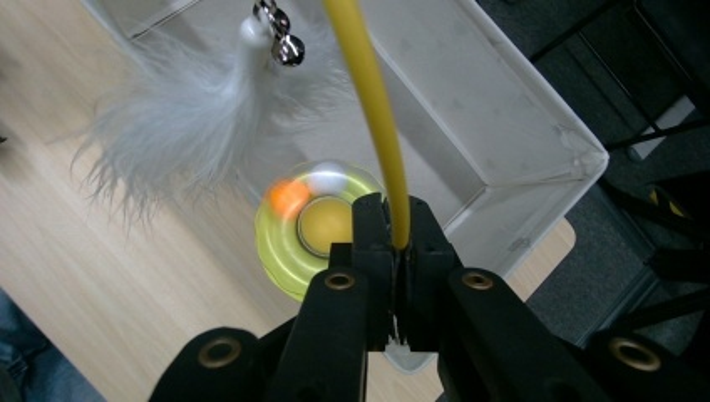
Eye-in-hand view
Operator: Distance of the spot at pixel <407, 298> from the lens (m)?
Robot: 0.084 meters
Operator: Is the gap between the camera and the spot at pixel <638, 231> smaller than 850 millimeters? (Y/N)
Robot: N
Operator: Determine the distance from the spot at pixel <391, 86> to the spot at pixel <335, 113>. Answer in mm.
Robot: 90 millimeters
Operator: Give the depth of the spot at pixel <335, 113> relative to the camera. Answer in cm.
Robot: 49.6 centimeters
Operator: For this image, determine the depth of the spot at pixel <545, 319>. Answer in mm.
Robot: 1247 millimeters
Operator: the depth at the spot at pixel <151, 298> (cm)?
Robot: 43.2 centimeters
